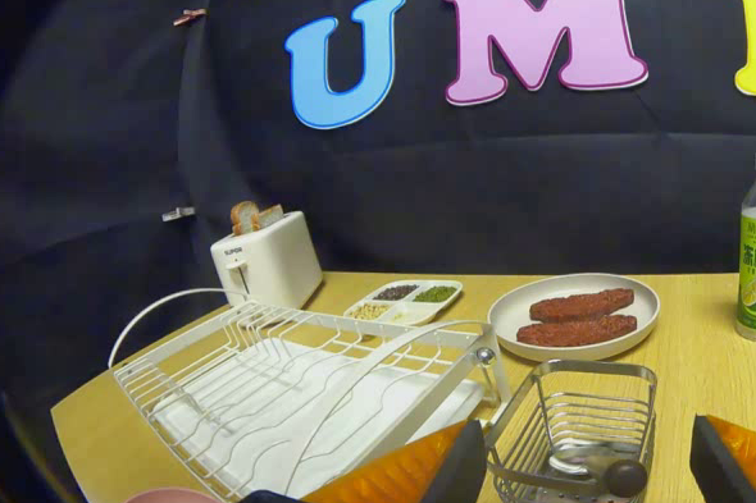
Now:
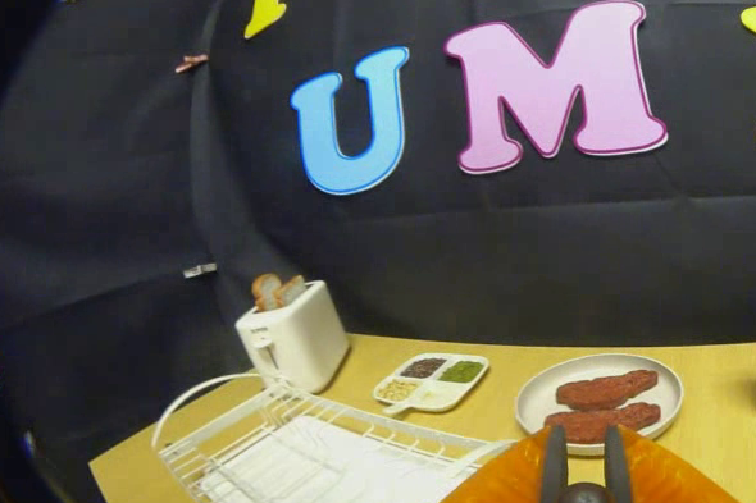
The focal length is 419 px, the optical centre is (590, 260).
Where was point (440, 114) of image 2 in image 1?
[430, 53]
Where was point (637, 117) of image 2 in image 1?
[620, 56]
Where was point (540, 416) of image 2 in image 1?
[513, 327]
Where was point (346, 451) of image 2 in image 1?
[309, 368]
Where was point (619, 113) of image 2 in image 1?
[603, 52]
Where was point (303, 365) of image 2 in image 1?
[274, 288]
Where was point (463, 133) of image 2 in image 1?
[451, 69]
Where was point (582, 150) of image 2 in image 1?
[565, 84]
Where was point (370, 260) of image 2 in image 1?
[351, 193]
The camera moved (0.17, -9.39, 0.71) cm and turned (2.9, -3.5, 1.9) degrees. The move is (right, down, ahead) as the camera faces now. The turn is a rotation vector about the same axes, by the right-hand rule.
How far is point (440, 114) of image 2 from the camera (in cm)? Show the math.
In image 1: (430, 53)
Lens distortion: too large to triangulate
Depth: about 64.9 cm
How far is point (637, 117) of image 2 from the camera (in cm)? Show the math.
In image 1: (620, 56)
Lens distortion: too large to triangulate
Depth: about 60.6 cm
